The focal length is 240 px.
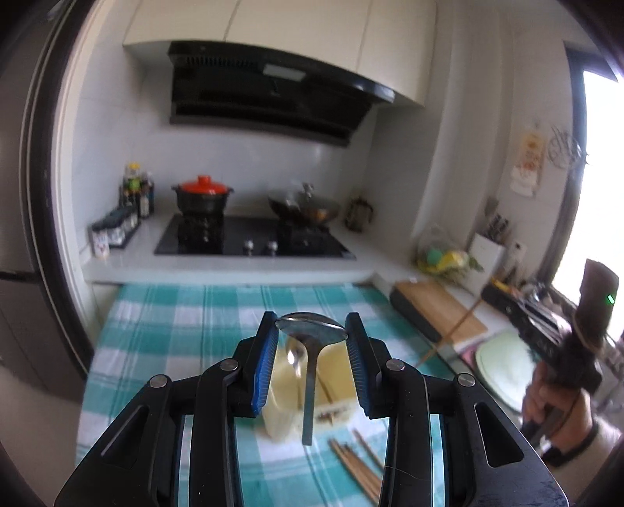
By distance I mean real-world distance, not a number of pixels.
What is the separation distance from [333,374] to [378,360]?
355 mm

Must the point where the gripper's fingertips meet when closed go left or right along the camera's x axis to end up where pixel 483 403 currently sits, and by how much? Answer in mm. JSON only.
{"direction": "right", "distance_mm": 57}

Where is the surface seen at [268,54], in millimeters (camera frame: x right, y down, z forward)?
(-139, -683, 583)

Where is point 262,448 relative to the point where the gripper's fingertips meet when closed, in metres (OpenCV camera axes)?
(-0.079, 0.281, 0.171)

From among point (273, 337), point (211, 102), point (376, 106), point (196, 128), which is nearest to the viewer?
point (273, 337)

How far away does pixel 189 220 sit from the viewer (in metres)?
0.825

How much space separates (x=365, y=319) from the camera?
693mm

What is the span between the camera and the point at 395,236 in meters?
1.083

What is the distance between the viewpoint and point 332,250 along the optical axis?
97.1cm

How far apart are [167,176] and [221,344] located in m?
0.889

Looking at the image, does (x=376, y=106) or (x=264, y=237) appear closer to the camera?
(x=264, y=237)

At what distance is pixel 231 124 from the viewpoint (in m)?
0.896

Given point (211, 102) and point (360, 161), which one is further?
point (360, 161)

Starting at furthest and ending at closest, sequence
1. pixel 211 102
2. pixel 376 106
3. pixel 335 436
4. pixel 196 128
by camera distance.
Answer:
pixel 376 106
pixel 196 128
pixel 211 102
pixel 335 436

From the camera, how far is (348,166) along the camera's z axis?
49.91 inches

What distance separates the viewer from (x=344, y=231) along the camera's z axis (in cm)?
123.8

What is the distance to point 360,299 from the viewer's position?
2.585 feet

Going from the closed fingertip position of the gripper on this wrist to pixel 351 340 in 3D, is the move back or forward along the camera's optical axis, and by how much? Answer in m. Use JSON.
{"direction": "back", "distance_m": 0.027}

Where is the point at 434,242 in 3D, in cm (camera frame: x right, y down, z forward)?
(53.6, -6.8, 94.0)

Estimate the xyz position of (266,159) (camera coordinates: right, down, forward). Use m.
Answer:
(-0.217, -0.488, 1.109)

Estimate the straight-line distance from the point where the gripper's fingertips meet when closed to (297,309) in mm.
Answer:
557

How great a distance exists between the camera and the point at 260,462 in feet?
0.906

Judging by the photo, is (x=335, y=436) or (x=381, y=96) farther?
(x=381, y=96)

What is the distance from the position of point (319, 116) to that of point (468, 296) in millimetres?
1014

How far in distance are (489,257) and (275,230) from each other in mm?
934

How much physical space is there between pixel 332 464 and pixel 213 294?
0.531 m

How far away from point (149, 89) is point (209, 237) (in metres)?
0.807
